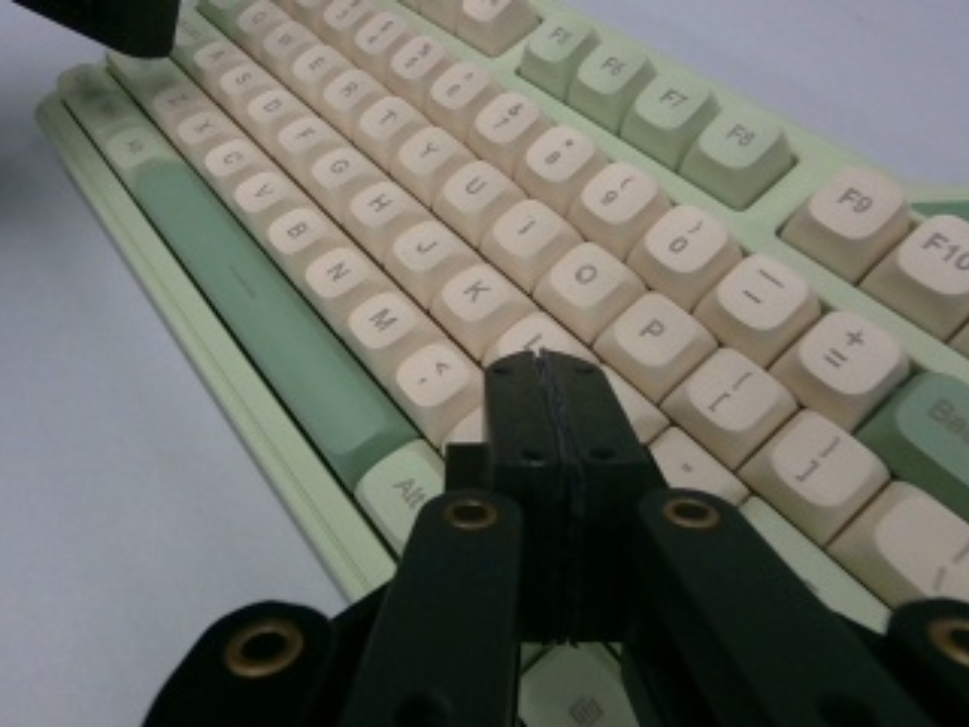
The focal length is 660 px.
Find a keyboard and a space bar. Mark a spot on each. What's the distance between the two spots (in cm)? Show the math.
Keyboard: pixel (413, 189), depth ≈ 16.7 cm
Space bar: pixel (346, 413), depth ≈ 13.5 cm
Offset across the image ≈ 5.5 cm
Depth offset = 16.7 - 13.5 = 3.2 cm
Distance = √(offset across the image² + depth offset²) = √(5.5² + 3.2²) = 6.4 cm
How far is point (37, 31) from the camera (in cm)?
29.6
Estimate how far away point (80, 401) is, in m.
0.183
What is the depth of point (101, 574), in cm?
15.5
